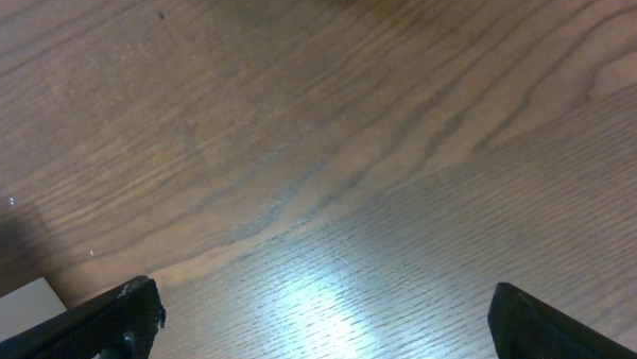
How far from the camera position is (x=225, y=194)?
25.0 cm

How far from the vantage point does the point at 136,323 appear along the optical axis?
87mm

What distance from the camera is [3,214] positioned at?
10.48 inches

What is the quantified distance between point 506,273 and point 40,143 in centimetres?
35.4

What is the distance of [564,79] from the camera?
219 mm

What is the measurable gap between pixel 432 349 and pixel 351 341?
0.061 m

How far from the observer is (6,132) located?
0.836 feet

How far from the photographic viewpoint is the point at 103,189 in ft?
0.842

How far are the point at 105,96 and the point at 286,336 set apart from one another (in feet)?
0.727

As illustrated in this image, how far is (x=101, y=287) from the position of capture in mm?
270

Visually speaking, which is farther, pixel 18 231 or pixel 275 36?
pixel 18 231

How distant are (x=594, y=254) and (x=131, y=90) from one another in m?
0.344

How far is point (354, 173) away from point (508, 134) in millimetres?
105

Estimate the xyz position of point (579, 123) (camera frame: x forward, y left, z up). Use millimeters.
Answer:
(223, -171, 36)

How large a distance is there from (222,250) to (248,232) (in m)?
0.025

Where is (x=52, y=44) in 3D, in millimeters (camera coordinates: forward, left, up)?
(241, 187, 95)

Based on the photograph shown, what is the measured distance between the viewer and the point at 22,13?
23.9 cm

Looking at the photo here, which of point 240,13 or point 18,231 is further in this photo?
point 18,231

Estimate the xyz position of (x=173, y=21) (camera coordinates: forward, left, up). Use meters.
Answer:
(0.232, 0.098, 0.106)

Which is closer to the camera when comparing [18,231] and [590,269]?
[590,269]

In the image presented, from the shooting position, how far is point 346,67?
229 millimetres
